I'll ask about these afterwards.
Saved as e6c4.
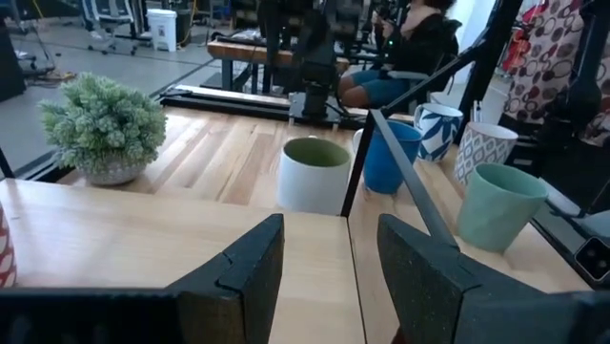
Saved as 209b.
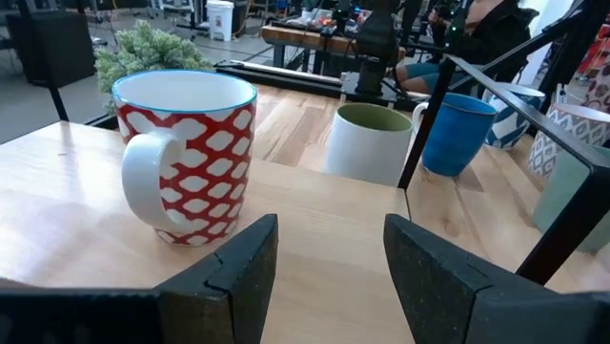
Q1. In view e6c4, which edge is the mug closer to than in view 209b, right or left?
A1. right

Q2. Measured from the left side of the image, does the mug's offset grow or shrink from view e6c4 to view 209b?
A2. shrink

